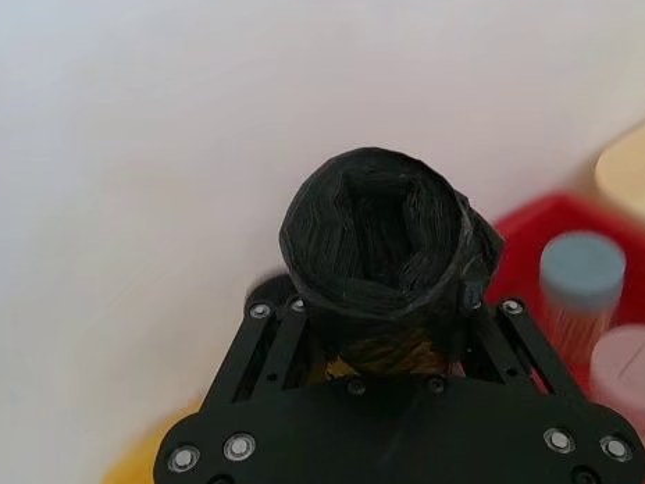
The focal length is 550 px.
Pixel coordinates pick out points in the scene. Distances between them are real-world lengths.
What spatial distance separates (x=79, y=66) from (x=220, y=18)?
0.062 m

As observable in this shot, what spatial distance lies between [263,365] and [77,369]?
20.3cm

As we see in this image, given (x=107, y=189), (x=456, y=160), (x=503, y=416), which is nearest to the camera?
(x=503, y=416)

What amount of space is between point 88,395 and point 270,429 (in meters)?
0.247

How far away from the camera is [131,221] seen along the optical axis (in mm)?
277

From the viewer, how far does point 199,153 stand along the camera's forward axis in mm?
272

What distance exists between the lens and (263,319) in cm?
15.3

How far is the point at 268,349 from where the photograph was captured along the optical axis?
0.491 ft

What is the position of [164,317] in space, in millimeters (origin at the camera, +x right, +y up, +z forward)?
(-88, -42, 317)

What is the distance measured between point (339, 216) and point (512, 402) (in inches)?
2.16

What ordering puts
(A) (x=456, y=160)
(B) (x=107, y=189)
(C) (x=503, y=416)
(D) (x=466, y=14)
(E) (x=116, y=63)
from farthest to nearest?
1. (A) (x=456, y=160)
2. (D) (x=466, y=14)
3. (B) (x=107, y=189)
4. (E) (x=116, y=63)
5. (C) (x=503, y=416)

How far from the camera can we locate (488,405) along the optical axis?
111mm

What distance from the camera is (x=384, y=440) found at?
10.6 centimetres

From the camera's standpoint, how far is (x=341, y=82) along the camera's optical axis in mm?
287

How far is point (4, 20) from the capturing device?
0.207 m

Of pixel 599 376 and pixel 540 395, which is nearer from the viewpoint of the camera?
pixel 540 395

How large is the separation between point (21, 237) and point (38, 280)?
1.00 inches

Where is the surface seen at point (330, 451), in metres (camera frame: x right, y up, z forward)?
(0.002, -0.039, 0.105)

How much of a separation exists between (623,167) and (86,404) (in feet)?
1.391

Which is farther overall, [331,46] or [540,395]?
[331,46]

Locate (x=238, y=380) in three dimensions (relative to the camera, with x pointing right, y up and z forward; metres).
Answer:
(-0.020, -0.033, 0.136)

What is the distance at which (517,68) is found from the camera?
341mm

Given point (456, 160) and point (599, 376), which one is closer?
point (599, 376)
